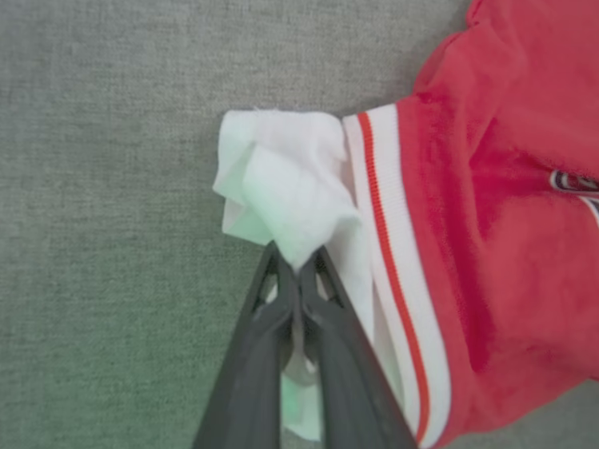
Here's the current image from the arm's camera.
[request] quick check: the spot at (139, 222) or the spot at (499, 80) closer to cam?
[reply] the spot at (139, 222)
[request] Say the depth of the spot at (189, 430). (Unit: centimetres) Write numbers in words.
[reply] fourteen centimetres
[request] The spot at (513, 396): less than 30 centimetres from camera? Yes or no?
[reply] yes
[request] does the camera sit more than 5.2 centimetres from the spot at (45, 108)
Yes or no?
[reply] yes
[request] Range to the spot at (144, 309)? (Unit: centimetres) Write numbers in words.
[reply] thirteen centimetres
